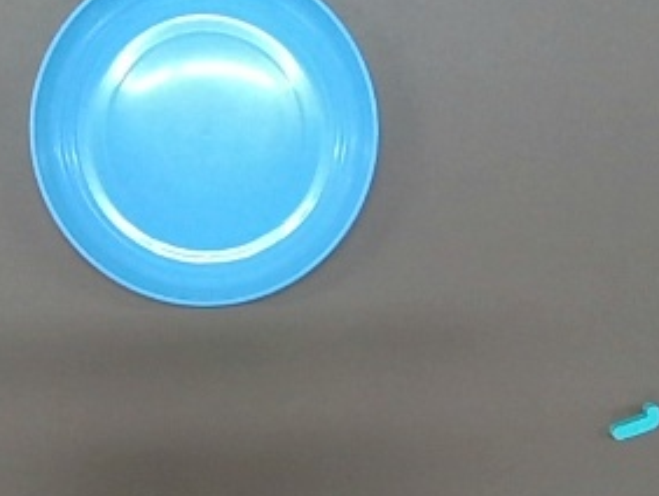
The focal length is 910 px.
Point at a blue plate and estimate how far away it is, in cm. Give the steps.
Pixel: (204, 115)
Edge pixels: (31, 129), (377, 129)
Span in pixels = 377 - 31 = 346 px
Real span ≈ 19.6 cm
Depth = focal length · real span / span in pixels = 910 · 19.6 / 346 = 51.5 cm
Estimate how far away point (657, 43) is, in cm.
53.4
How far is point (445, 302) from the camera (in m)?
0.557
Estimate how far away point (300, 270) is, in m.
0.530
